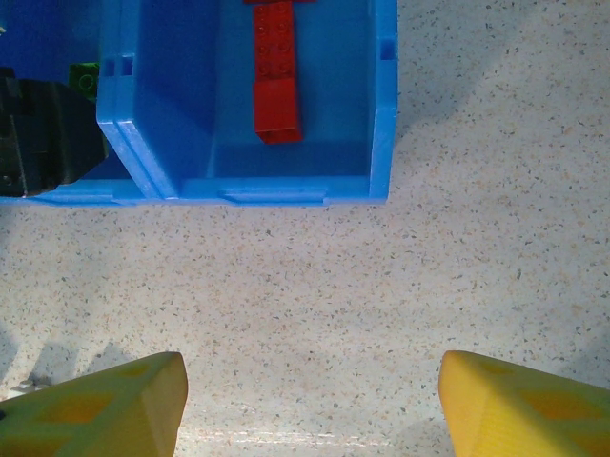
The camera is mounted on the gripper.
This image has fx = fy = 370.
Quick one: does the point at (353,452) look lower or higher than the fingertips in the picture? lower
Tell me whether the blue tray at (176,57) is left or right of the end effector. left
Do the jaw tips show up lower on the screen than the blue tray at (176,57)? yes
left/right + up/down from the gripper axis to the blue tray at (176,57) left: 8.8cm, then up: 6.8cm
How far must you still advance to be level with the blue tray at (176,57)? 20.3cm
